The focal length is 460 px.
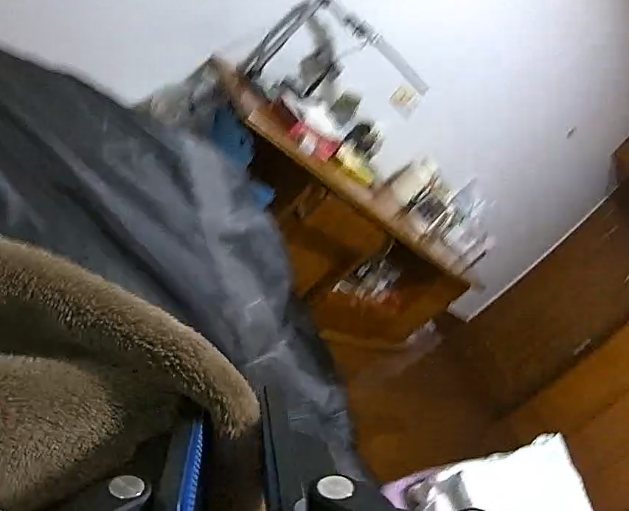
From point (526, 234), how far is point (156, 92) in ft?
9.064

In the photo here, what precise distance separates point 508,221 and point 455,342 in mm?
1089

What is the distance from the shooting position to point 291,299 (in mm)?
386

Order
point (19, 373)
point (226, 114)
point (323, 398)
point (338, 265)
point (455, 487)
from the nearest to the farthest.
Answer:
point (19, 373), point (323, 398), point (455, 487), point (226, 114), point (338, 265)

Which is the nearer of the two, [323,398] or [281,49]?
[323,398]

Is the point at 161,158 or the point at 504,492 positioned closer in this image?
the point at 161,158

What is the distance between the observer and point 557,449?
1.396 metres

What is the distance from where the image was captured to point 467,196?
2521 millimetres

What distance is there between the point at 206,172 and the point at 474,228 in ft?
7.755

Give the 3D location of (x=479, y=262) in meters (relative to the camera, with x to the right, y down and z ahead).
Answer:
(1.211, 0.042, 3.192)

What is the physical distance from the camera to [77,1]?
115.1cm

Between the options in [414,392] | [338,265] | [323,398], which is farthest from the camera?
[414,392]

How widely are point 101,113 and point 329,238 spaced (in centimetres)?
129.6

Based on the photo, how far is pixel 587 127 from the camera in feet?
8.503

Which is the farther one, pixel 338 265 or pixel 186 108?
pixel 338 265

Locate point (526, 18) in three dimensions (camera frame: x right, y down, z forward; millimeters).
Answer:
(1082, -1147, 1852)

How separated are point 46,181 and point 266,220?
24.0 cm

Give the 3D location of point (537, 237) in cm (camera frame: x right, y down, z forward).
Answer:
(175.2, -15.9, 328.0)

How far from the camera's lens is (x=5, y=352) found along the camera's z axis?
0.093 metres

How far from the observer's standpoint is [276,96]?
1.544 meters

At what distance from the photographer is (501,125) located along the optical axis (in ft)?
7.523

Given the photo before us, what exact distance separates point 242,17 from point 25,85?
1348 millimetres

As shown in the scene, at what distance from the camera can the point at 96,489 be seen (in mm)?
64
